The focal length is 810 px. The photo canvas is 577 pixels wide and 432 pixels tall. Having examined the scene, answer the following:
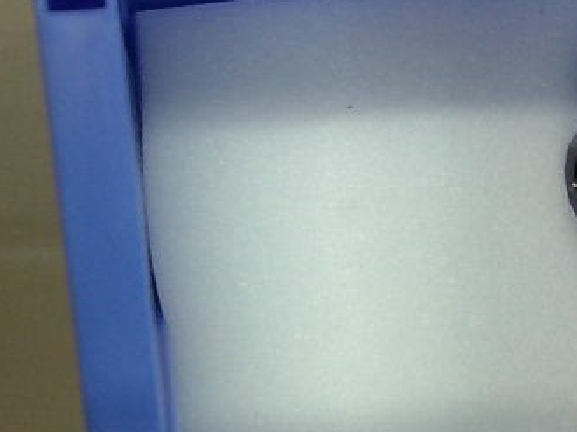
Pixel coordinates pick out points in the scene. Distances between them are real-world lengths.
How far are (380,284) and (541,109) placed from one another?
68mm

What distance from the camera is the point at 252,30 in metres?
0.22

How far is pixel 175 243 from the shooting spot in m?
0.23

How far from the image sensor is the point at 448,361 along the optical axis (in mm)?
242

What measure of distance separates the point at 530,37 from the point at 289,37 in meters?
0.07

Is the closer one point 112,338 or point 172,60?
point 112,338

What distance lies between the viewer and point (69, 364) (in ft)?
0.83

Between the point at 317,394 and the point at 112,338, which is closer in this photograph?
the point at 112,338

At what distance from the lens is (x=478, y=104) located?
23.6 cm

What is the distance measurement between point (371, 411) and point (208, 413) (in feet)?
0.16

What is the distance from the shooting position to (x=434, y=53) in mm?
232

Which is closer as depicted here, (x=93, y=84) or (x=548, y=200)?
(x=93, y=84)

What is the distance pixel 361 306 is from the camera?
237 mm

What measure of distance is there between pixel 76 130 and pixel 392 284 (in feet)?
0.47

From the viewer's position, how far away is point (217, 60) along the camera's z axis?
223 millimetres

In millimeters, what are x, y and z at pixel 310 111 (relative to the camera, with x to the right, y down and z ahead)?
(6, -29, 229)

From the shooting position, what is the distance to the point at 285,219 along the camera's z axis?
23.1 cm

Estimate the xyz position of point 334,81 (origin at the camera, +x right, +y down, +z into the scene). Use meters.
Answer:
(0.013, -0.038, 0.229)

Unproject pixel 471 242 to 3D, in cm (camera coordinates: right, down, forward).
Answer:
(5.3, 0.8, 24.0)

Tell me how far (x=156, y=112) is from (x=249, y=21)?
0.117ft

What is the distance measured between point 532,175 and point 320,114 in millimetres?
65
